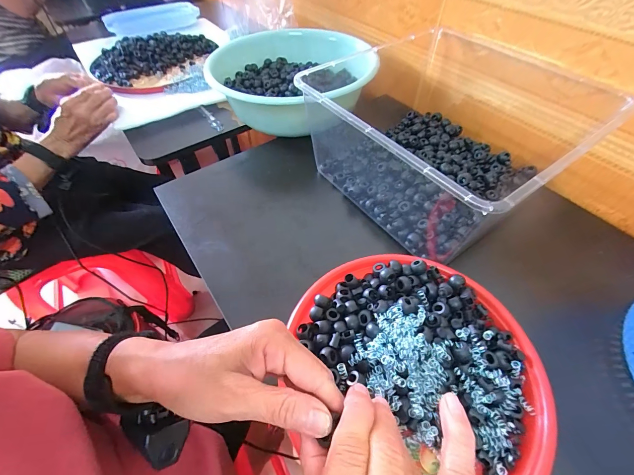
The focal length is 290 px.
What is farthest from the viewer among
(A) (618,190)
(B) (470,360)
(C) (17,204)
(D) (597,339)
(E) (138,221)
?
(E) (138,221)

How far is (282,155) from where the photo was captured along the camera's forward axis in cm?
51.1

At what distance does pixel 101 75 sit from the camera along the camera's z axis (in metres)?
0.629

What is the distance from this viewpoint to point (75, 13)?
2.879 ft

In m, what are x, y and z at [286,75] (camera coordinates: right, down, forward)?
(-0.057, -0.303, 0.550)

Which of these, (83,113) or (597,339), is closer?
(597,339)

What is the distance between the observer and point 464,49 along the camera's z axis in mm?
463

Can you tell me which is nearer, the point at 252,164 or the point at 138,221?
the point at 252,164

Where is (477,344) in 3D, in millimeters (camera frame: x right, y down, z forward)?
(155, 104, 283)

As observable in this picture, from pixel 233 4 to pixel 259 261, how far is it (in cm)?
79.2

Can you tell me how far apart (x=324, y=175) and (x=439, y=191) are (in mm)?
179

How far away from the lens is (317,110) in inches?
17.82

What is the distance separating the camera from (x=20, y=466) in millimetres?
182

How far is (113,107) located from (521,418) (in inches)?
29.12

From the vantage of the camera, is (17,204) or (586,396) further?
(17,204)

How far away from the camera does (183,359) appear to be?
7.16 inches

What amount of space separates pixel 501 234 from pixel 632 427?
0.223 m

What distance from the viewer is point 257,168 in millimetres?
492

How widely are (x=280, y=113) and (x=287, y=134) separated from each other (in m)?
0.059

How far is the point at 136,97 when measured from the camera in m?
0.590

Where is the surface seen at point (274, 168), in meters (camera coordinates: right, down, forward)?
(-0.072, -0.116, 0.495)

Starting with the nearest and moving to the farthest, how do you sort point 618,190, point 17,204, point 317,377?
point 317,377 → point 618,190 → point 17,204

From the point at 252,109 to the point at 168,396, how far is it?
0.405 metres
